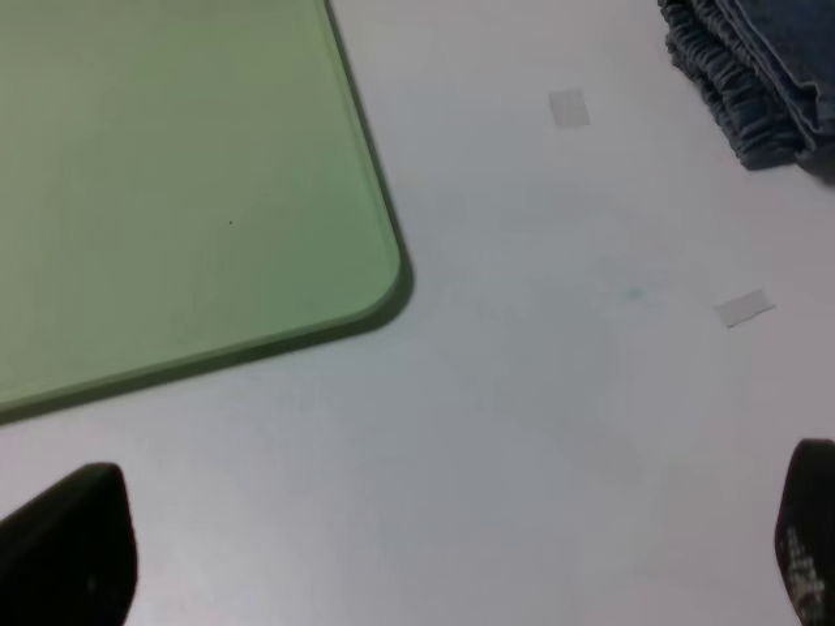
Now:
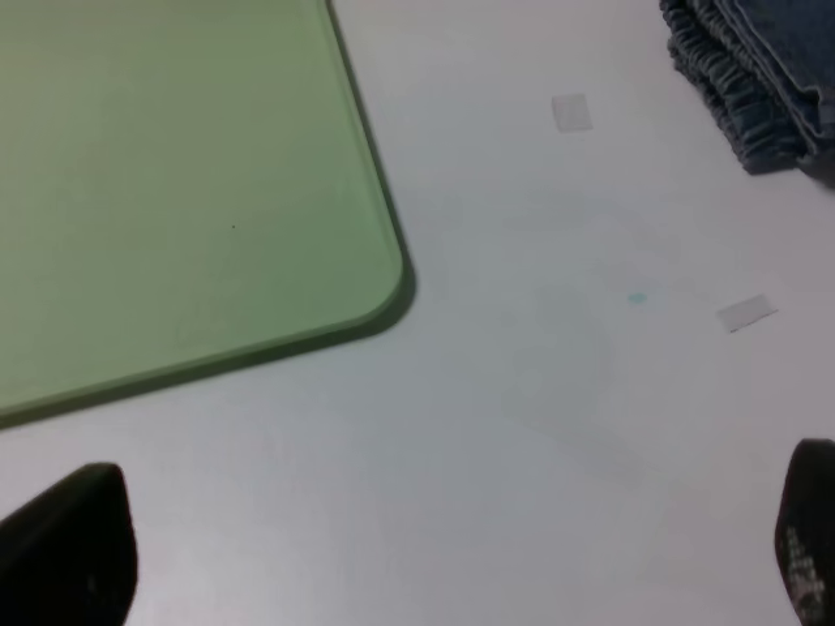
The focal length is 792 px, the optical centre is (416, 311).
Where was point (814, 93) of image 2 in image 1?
[812, 88]
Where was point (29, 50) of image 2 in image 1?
[27, 47]
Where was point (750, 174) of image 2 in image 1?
[748, 169]
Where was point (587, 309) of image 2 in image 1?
[585, 306]
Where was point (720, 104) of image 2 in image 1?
[718, 100]
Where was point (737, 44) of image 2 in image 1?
[735, 40]
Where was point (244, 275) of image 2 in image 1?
[242, 272]
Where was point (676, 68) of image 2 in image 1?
[674, 64]
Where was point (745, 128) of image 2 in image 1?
[743, 124]
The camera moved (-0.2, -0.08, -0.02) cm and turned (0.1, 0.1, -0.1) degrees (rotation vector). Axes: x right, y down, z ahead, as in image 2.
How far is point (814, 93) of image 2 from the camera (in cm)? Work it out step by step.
In image 1: (812, 88)
Lens distortion: small
With the camera's turn undone = (812, 88) rotated by (-0.1, -0.1, 0.1) degrees = (810, 90)
Parallax in x = 810 - 814 = -4 px, too small to triangulate
Estimated depth ≈ 39.9 cm
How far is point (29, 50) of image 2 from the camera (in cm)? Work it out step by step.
In image 1: (27, 47)
Lens distortion: small
With the camera's turn undone = (27, 47) rotated by (-0.1, -0.1, 0.1) degrees = (26, 48)
Parallax in x = 26 - 29 = -3 px, too small to triangulate
Estimated depth ≈ 51.8 cm
